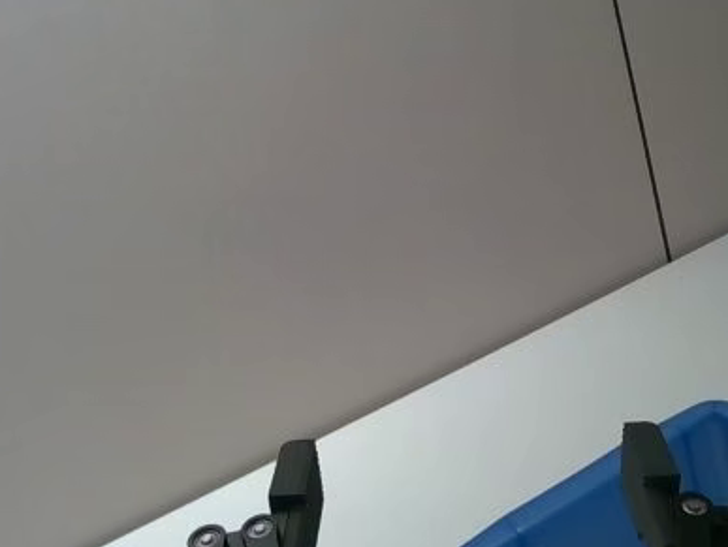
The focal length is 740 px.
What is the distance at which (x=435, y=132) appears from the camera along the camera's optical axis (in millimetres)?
558

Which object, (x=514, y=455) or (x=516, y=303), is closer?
(x=514, y=455)

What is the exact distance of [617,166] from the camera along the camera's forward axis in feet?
2.017

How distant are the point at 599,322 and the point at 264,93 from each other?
317mm

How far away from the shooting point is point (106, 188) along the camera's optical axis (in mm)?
498

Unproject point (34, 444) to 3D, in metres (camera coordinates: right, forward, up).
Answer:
(-0.218, 0.524, -0.113)

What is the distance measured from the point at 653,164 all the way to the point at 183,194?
1.294 ft

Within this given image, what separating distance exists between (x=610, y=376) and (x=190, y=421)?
0.302m

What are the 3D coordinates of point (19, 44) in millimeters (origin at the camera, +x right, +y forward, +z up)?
(-212, 463, 142)

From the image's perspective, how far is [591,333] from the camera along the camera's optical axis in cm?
58.2

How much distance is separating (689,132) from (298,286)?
0.369 metres

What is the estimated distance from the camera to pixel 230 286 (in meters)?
0.538

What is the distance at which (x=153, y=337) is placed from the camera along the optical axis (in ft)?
1.738

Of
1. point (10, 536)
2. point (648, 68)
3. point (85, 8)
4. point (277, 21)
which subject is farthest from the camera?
point (648, 68)

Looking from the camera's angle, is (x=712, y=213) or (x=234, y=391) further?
(x=712, y=213)

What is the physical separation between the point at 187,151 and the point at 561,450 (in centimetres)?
31.5

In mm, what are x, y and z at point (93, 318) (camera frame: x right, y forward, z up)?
(-179, 514, -29)

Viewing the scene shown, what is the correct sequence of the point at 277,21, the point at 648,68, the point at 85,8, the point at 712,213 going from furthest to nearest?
1. the point at 712,213
2. the point at 648,68
3. the point at 277,21
4. the point at 85,8

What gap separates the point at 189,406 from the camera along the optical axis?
0.551 m

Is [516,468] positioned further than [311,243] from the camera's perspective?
No

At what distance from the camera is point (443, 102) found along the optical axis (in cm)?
55.3

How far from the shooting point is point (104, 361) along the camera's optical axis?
0.523 meters

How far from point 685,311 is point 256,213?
339mm
